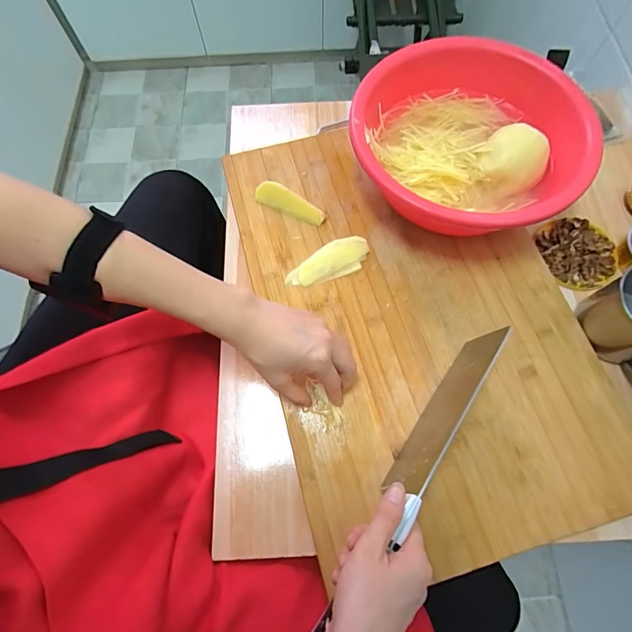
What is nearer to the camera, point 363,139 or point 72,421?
point 72,421

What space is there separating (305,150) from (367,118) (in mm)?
91

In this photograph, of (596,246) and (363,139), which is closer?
(363,139)

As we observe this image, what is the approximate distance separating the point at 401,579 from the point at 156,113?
5.035 feet

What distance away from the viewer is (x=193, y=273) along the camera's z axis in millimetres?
321

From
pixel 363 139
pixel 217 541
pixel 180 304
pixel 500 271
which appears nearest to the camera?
pixel 180 304

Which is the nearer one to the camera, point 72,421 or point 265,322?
point 265,322

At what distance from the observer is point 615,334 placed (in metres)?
0.411

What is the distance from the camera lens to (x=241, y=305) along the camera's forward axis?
32.8cm

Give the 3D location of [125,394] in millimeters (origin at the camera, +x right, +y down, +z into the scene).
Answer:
(-202, 83, 408)

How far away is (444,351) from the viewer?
0.427 meters

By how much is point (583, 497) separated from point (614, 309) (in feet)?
0.639

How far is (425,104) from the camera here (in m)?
0.514

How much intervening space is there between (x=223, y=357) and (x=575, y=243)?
1.478 feet

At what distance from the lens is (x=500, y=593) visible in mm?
438

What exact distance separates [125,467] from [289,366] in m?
0.179

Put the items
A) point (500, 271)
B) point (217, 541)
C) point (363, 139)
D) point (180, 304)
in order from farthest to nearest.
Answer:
point (500, 271), point (363, 139), point (217, 541), point (180, 304)

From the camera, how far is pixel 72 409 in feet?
1.260

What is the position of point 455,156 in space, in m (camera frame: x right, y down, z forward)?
(0.172, -0.197, 0.475)

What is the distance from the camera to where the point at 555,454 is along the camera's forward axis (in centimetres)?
39.5

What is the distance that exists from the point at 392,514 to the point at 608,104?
0.672 meters

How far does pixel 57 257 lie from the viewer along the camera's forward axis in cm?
27.0

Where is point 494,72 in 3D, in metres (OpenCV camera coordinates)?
(0.231, -0.314, 0.497)
